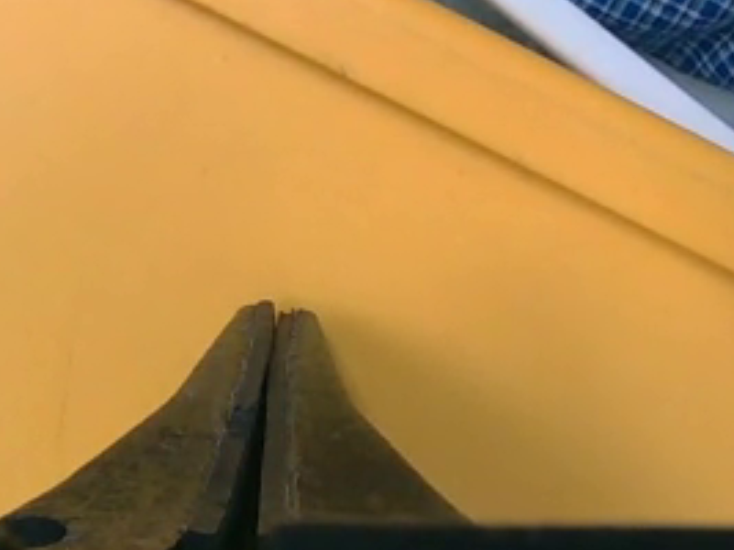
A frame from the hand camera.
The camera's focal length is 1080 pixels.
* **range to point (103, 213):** 14 centimeters.
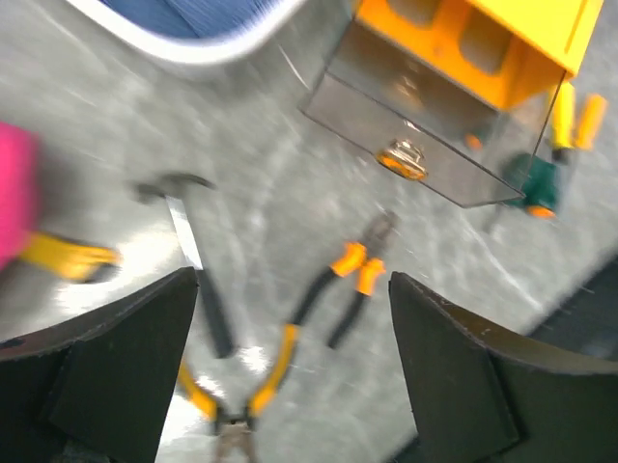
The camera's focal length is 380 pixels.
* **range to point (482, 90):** 33 centimeters.
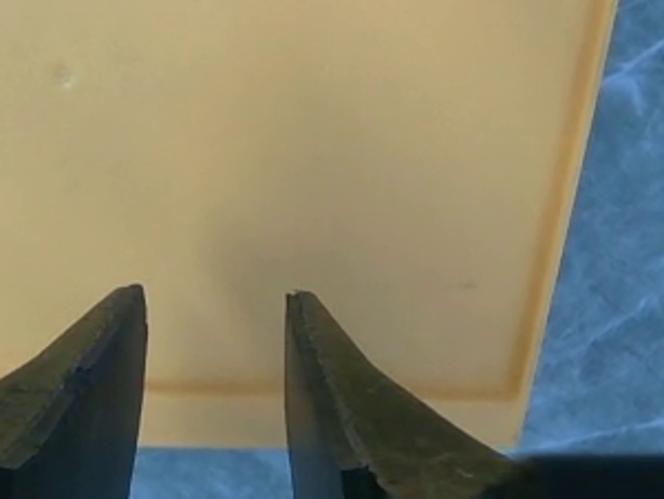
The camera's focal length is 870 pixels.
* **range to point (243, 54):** 17 centimeters.
